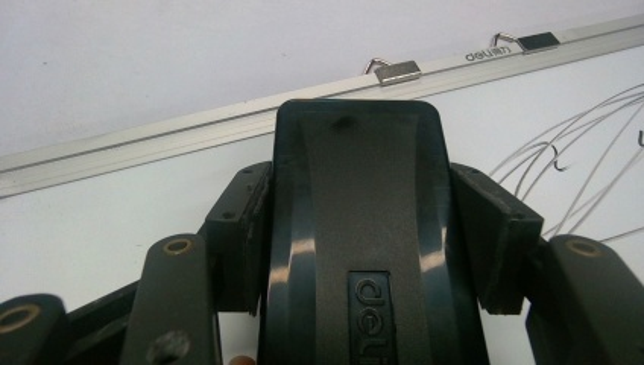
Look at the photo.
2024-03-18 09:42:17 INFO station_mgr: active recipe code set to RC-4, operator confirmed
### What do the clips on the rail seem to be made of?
Shiny metal

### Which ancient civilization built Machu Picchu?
Machu Picchu was built by the Inca civilization in the 15th century.

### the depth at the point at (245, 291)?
70 millimeters

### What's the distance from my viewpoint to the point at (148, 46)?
163 millimeters

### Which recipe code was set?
RC-4

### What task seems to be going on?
The gripper seems to be picking up or using a board eraser near a whiteboard.

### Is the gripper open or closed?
Closed around an object

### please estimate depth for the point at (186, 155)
123 millimeters

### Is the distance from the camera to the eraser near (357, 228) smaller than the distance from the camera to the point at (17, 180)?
yes

